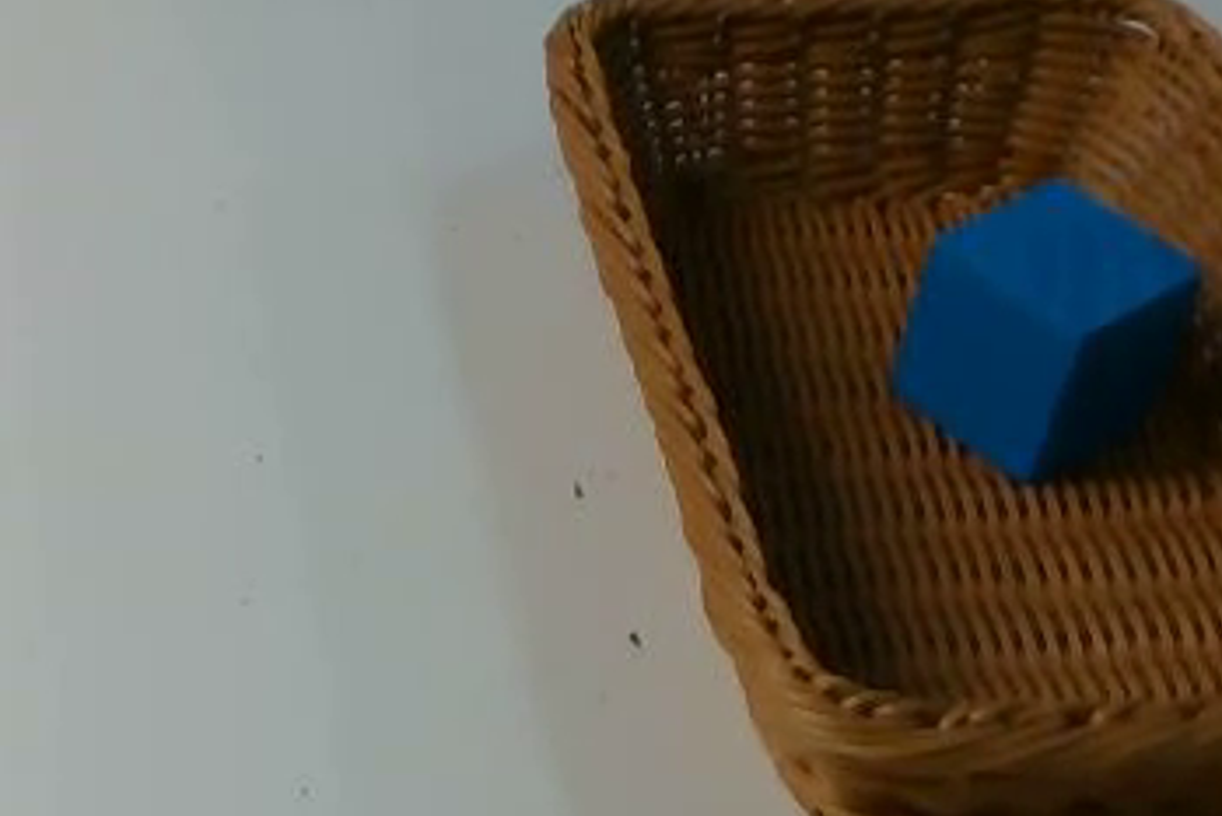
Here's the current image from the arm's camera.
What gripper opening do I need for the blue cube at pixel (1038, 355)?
~7.2cm

